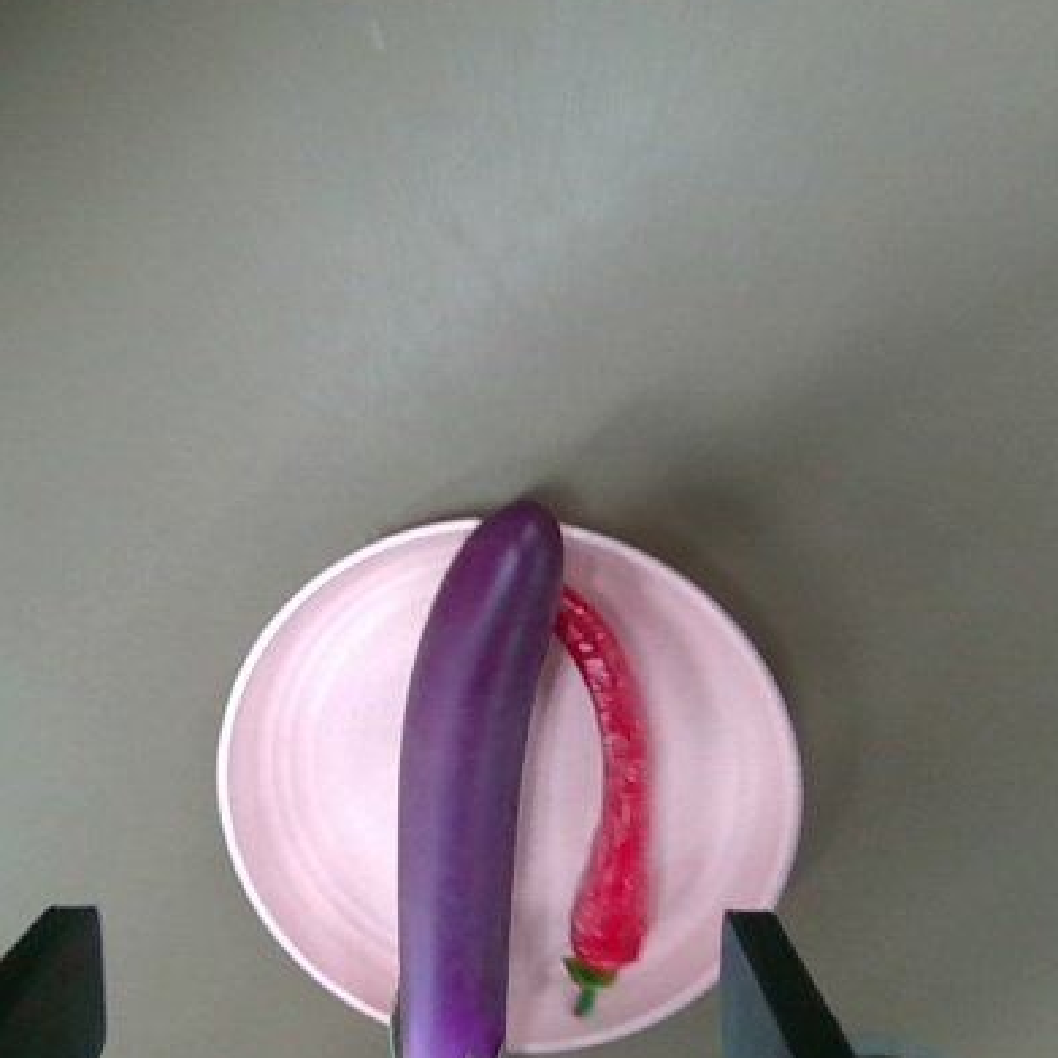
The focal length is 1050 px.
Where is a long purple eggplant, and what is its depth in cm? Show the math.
Position in the image: (488, 626)
Edge pixels: (400, 827), (515, 840)
Span in pixels = sqrt((515 - 400)^2 + (840 - 827)^2) = 116 px
Actual span ≈ 3.6 cm
Depth = focal length * actual span / span in pixels = 1050 * 3.6 / 116 = 32.6 cm
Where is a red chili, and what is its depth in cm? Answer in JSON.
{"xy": [610, 924], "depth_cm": 36.4}
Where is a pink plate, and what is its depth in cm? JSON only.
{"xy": [315, 713], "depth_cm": 37.5}
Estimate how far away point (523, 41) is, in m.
0.33
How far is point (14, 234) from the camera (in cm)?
35.5
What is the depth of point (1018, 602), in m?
0.35
